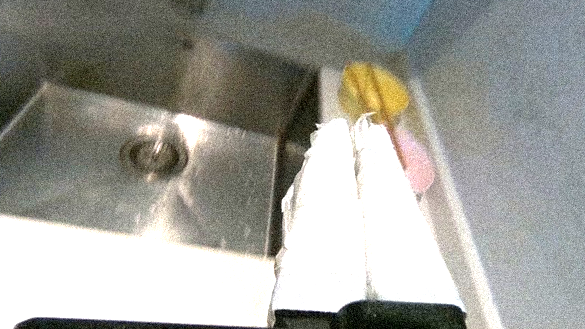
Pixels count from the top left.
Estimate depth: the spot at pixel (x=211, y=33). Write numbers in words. sixty-one centimetres
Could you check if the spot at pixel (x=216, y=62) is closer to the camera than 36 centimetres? no
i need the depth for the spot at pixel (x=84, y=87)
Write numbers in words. seventy centimetres
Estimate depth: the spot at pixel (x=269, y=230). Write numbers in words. sixty-four centimetres
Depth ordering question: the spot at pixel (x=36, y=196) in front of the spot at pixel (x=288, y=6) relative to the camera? yes
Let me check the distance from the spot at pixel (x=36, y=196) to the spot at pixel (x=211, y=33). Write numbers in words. thirty-eight centimetres
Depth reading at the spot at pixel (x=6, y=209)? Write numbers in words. fifty-four centimetres
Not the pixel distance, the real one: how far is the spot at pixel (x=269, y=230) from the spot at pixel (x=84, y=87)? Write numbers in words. forty-six centimetres
